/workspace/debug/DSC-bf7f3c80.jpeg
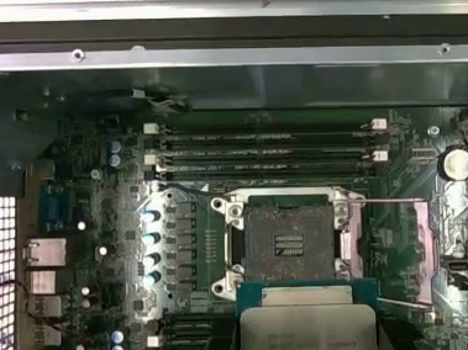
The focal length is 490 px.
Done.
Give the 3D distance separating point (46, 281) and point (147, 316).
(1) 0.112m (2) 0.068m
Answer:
2
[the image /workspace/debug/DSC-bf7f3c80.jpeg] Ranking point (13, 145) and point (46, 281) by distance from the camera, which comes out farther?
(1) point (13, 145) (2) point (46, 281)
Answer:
2
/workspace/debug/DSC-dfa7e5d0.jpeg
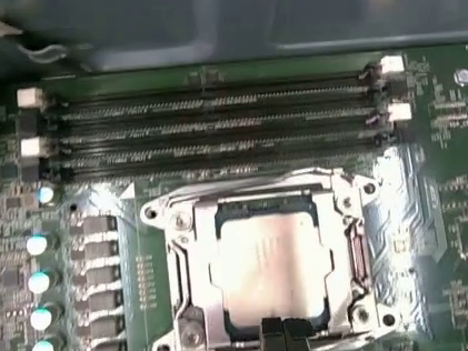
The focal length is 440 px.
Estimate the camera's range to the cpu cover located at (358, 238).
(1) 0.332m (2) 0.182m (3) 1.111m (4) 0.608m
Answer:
2
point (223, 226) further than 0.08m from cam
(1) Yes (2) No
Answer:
1
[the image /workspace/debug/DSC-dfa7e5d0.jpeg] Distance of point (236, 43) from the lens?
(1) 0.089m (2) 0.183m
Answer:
2
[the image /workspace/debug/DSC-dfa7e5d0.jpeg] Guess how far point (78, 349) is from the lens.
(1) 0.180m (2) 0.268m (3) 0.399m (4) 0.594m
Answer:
1
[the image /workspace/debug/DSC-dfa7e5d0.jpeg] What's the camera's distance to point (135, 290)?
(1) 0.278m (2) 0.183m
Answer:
2
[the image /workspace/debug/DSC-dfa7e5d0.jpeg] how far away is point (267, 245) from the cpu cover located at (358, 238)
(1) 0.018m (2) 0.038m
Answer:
2
